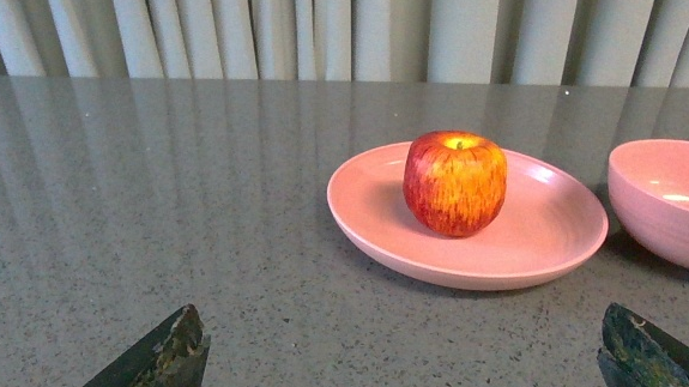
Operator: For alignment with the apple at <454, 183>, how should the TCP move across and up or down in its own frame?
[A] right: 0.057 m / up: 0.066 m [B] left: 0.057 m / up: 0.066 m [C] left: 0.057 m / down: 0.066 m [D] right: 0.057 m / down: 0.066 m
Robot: D
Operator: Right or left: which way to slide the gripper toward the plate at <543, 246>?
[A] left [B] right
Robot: B
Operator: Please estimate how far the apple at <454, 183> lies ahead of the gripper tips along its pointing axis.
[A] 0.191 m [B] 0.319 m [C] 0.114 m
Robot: A
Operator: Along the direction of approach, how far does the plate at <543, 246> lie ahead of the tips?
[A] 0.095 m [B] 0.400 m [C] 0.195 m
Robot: C
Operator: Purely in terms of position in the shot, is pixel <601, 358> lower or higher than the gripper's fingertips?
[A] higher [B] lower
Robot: B
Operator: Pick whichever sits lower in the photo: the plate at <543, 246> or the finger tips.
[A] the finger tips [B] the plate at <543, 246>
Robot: A
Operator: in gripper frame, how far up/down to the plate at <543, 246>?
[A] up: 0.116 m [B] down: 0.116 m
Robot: B
